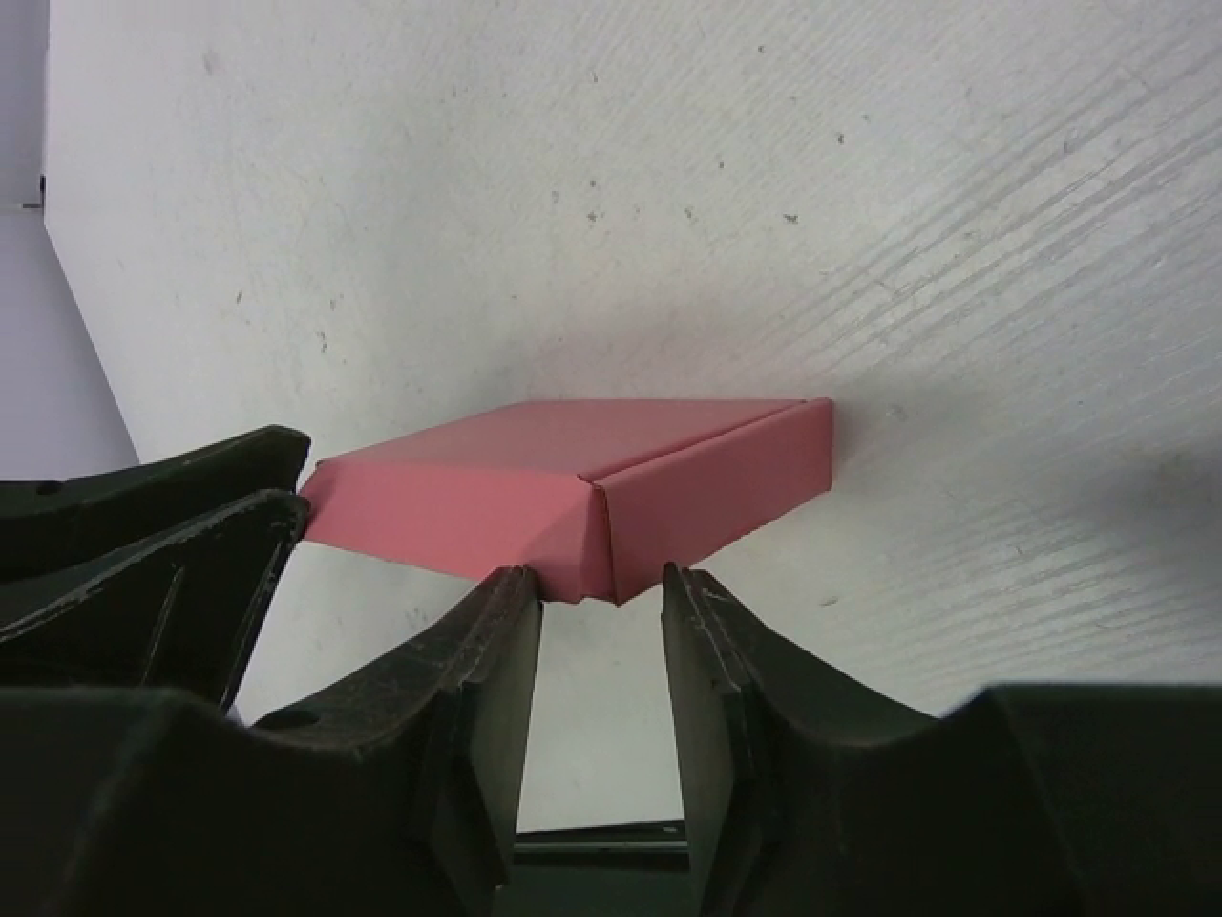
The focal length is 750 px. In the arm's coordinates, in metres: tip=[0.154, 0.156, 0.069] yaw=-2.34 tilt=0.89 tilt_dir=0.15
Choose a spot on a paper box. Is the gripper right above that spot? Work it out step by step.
Paper box: at (583, 491)
Spot straight below the gripper: (592, 550)
Gap right in the picture ≈ 0.007 m
Gap up in the picture ≈ 0.018 m
Picture right, in the arm's axes = (cos(yaw), sin(yaw)) = (cos(-2.34), sin(-2.34)) = (-0.696, -0.718)
Picture up, in the arm's axes = (-sin(yaw), cos(yaw)) = (0.718, -0.696)
Move = gap right * picture right + gap up * picture up = 0.007 * (-0.696, -0.718) + 0.018 * (0.718, -0.696) = (0.008, -0.018) m
Goal = tip + move = (0.154, 0.156) + (0.008, -0.018) = (0.162, 0.138) m
Length of the move = sqrt(0.008^2 + (-0.018)^2) = 0.01970 m
Lined up (within 0.02 m)? 0.01970 < 0.02, so yes
